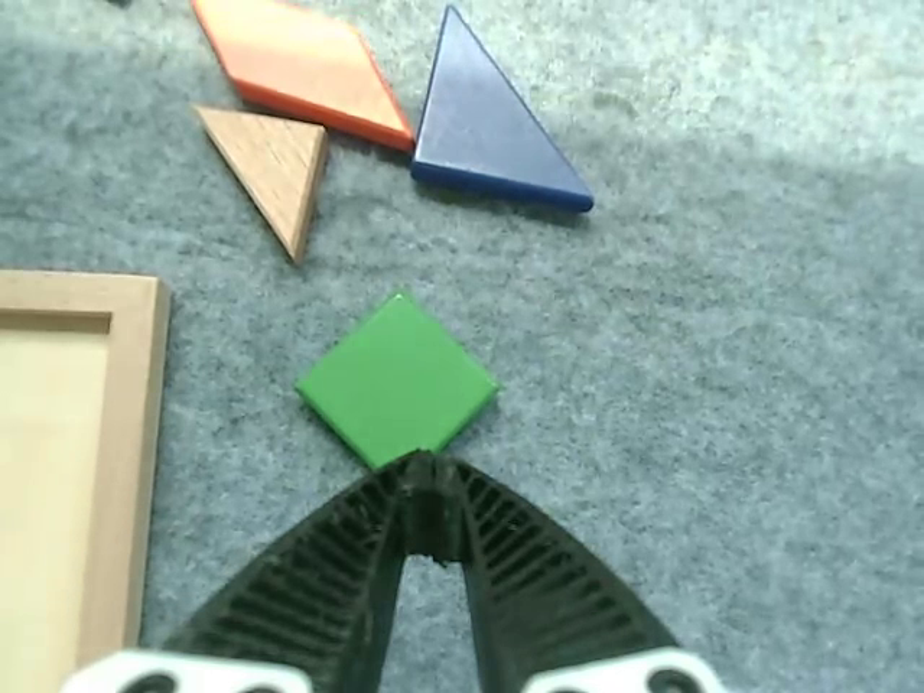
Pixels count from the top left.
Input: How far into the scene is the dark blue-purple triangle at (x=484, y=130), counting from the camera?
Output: 6.6 in
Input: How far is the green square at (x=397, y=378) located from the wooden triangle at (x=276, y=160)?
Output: 2.5 in
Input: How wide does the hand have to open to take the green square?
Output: 1.4 in
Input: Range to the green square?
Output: 6.2 in
